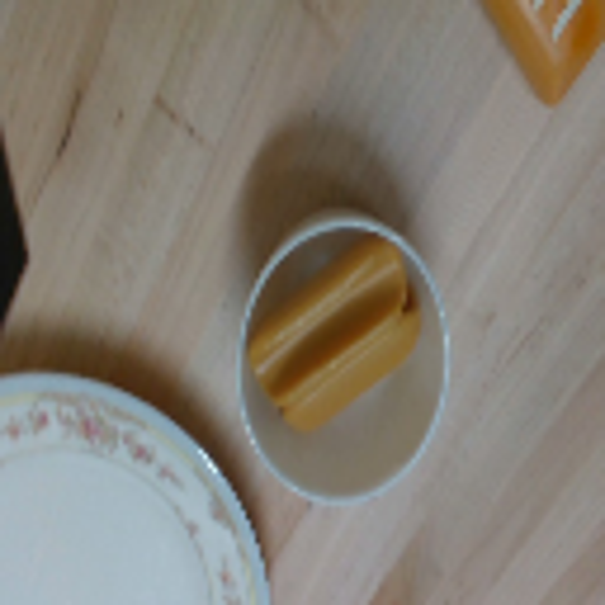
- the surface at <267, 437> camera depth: 29 cm
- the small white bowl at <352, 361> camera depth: 29 cm
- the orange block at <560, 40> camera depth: 28 cm
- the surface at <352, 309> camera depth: 29 cm
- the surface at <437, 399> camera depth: 29 cm
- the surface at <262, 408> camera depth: 30 cm
